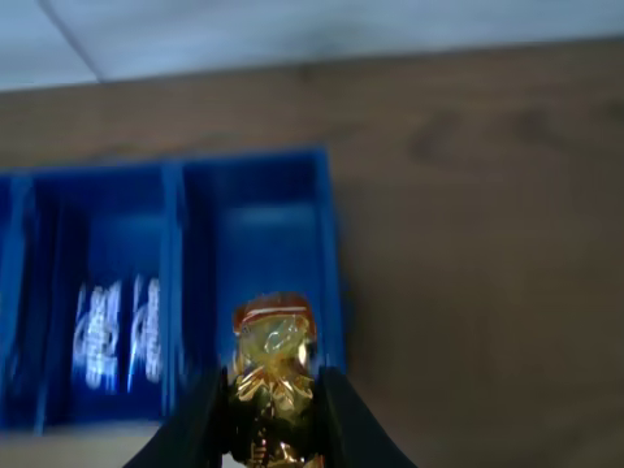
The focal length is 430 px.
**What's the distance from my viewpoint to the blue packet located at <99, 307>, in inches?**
about 12.0 in

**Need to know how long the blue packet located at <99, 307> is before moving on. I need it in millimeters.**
about 74 mm

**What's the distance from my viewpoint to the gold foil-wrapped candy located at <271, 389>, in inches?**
about 3.3 in

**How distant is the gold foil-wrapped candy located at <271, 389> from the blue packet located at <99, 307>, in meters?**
about 0.255 m

